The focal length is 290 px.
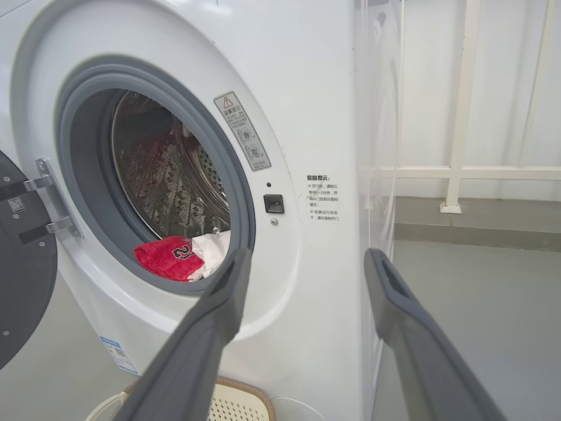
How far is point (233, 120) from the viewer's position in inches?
11.16

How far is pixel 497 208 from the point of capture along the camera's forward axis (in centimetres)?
97.5

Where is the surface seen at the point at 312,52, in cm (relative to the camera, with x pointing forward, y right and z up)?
(21.3, 2.5, 11.9)

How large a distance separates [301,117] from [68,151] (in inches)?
14.09

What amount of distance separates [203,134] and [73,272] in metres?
0.41

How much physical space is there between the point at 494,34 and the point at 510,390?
91.1 centimetres

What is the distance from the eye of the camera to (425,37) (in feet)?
2.72

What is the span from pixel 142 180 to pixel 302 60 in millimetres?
500

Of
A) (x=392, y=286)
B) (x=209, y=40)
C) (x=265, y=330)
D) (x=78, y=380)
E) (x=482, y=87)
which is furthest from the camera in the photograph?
(x=482, y=87)

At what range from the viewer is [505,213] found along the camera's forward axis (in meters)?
0.94

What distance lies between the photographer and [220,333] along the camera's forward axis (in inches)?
2.92

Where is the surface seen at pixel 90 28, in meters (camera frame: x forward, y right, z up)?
(0.306, -0.202, 0.194)

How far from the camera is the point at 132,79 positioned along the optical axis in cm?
30.8

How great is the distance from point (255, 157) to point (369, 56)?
13.9cm

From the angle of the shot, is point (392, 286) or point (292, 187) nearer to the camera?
point (392, 286)

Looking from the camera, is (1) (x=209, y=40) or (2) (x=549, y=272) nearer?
(1) (x=209, y=40)

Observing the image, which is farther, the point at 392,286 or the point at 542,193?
the point at 542,193

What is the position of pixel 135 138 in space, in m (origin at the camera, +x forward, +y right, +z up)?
(0.572, -0.283, 0.141)

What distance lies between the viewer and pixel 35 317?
46.0 centimetres

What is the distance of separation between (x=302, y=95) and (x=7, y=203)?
45.0 centimetres

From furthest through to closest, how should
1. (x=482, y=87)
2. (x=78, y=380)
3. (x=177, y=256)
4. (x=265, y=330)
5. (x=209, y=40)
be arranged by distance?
(x=482, y=87) > (x=78, y=380) > (x=177, y=256) > (x=265, y=330) > (x=209, y=40)

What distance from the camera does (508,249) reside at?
0.88 meters

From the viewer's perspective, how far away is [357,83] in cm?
21.5
